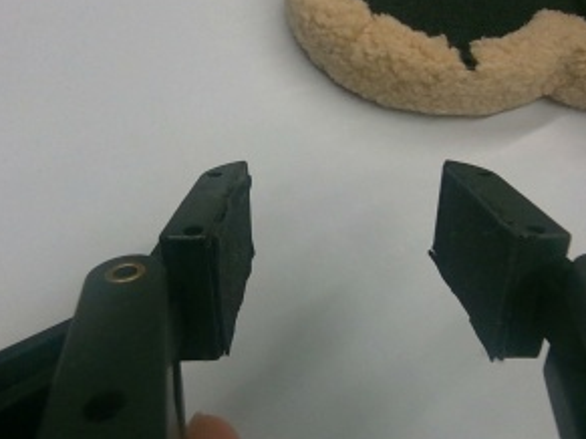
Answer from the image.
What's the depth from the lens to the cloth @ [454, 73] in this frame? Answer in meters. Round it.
That's 0.16 m.
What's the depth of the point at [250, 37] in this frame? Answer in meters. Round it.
That's 0.20 m.
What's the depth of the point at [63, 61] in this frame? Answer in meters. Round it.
That's 0.18 m.
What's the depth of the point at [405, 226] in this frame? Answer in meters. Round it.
That's 0.16 m.
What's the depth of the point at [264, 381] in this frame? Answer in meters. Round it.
That's 0.13 m.
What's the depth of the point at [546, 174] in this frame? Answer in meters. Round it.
That's 0.17 m.
